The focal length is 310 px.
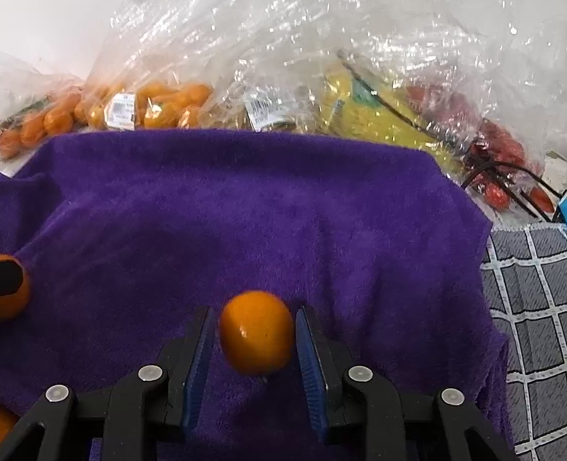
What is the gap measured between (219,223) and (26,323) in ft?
0.463

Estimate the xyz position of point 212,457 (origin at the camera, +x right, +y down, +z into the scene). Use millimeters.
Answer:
(-27, 93, 101)

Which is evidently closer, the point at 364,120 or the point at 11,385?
the point at 11,385

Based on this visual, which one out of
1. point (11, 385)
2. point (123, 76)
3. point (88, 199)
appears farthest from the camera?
point (123, 76)

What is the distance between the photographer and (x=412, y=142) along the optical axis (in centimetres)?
22.6

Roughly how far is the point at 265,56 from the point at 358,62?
8.5cm

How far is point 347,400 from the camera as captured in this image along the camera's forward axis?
0.071 meters

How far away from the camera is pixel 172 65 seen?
271 mm

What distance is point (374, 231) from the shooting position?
0.188 metres

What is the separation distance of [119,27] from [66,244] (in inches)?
9.36

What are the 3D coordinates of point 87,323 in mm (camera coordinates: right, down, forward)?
(-106, 51, 140)

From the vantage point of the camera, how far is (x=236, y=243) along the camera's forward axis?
182mm

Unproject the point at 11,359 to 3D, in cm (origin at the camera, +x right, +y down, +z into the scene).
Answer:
(-15.4, 7.4, 11.6)

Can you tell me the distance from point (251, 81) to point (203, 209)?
13.2 cm

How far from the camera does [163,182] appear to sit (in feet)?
0.734

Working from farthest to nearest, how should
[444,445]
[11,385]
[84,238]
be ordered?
[84,238]
[11,385]
[444,445]

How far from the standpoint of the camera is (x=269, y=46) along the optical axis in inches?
9.90

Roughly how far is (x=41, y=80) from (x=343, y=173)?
351 millimetres

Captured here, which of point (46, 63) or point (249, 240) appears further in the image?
point (46, 63)

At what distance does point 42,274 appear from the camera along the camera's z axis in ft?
0.521

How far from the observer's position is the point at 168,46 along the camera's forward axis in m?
0.265

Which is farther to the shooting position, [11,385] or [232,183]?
[232,183]

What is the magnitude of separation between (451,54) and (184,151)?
219 millimetres
